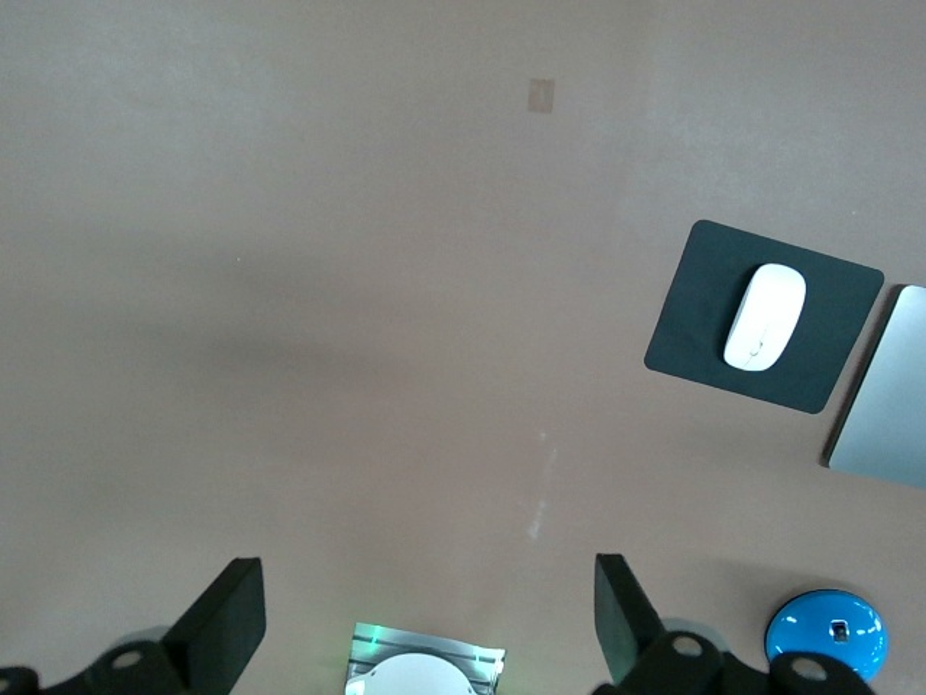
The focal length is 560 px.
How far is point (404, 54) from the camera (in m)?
0.526
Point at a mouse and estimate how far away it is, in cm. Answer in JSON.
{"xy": [764, 314], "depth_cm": 55.2}
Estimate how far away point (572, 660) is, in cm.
70.9
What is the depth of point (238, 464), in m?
0.648
